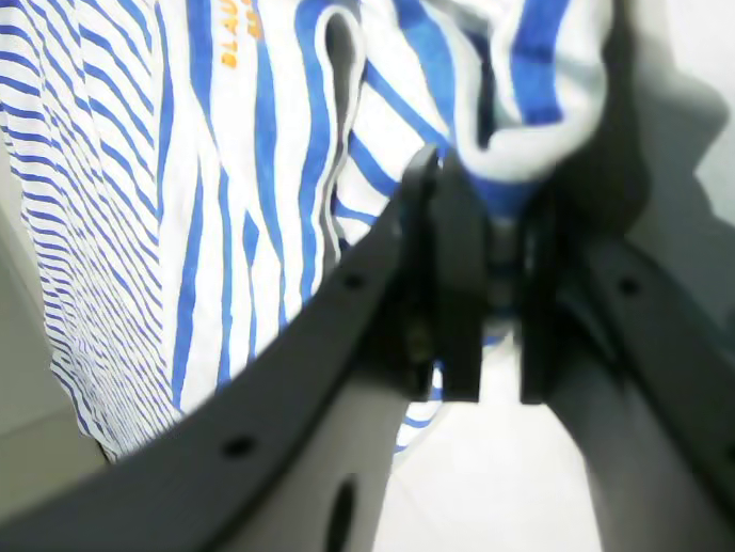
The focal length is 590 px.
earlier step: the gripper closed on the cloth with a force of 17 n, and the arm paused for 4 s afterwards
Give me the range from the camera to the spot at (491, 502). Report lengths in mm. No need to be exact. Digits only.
176
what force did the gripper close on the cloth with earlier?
it closed with a force of 17 n.
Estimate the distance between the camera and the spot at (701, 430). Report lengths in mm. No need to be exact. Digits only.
56
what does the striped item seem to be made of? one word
fabric
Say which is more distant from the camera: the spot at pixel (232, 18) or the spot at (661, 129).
spot at pixel (232, 18)
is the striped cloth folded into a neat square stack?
no, it's spread out loosely
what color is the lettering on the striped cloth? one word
orange
